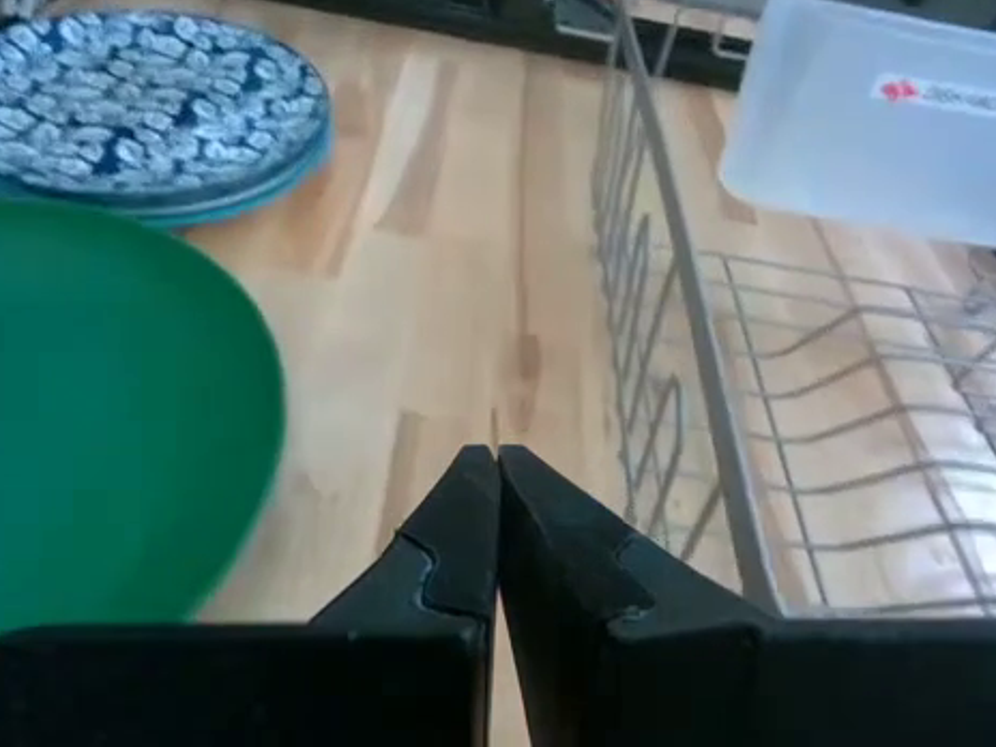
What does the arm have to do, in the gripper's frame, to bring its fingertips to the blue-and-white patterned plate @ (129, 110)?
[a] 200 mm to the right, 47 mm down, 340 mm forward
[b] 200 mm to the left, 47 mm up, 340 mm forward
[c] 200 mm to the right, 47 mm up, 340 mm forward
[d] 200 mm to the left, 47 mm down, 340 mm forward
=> [b] 200 mm to the left, 47 mm up, 340 mm forward
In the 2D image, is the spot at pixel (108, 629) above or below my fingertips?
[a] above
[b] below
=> [b] below
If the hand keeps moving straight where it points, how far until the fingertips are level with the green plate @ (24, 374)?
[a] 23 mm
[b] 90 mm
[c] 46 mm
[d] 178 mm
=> [d] 178 mm
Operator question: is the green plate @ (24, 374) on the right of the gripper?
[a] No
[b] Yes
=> [a] No
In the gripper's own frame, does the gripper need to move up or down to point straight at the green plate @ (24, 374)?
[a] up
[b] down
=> [b] down
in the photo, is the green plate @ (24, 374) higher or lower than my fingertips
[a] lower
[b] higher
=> [b] higher
